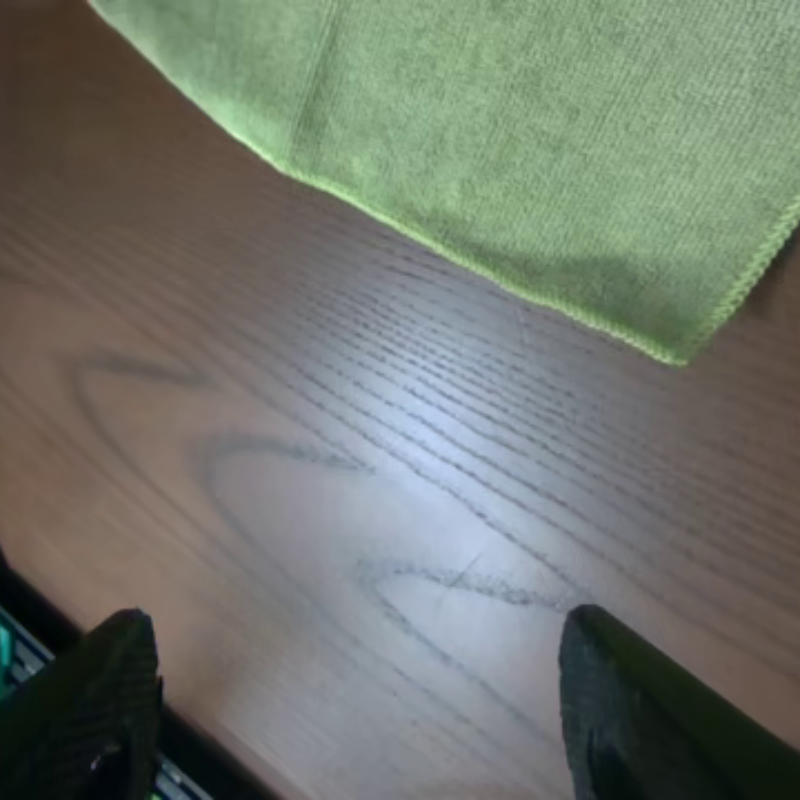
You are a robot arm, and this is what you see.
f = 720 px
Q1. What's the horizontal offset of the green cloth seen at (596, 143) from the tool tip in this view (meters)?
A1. right 0.073 m

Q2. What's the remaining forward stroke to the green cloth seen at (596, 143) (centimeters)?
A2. 15.8 cm

